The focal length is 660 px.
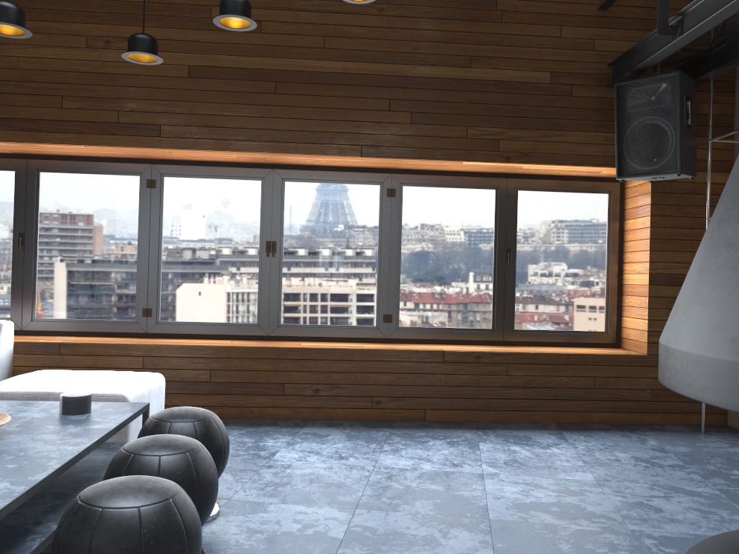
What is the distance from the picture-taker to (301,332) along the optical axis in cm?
532

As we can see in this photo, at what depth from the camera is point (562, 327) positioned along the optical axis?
549cm

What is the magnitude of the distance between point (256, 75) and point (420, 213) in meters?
1.67

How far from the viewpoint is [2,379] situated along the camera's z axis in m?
4.55

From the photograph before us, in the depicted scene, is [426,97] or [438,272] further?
[438,272]

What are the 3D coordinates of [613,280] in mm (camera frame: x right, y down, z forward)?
(2037, 31, 5502)

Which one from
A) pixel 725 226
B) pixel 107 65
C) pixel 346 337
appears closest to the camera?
pixel 725 226

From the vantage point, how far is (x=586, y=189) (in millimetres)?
5490

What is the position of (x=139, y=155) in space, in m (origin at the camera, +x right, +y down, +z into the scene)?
(-1.77, -0.94, 5.08)

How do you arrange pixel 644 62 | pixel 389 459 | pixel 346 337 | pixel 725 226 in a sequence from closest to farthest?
pixel 725 226 < pixel 389 459 < pixel 644 62 < pixel 346 337

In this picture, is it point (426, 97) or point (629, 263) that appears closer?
point (426, 97)

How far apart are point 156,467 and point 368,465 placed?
1.71 meters

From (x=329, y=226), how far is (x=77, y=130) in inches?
78.2

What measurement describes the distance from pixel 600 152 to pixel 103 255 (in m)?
3.95

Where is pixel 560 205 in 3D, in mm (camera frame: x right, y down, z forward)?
(1587, -595, 5490)

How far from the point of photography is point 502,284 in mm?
5437

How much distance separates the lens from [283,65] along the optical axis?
487 cm

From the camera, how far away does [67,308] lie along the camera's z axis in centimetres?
522

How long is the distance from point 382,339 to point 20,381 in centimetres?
271

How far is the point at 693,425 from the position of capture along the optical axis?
504cm

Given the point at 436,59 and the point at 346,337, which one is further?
the point at 346,337

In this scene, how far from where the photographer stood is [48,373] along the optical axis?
380cm

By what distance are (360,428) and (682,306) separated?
351cm
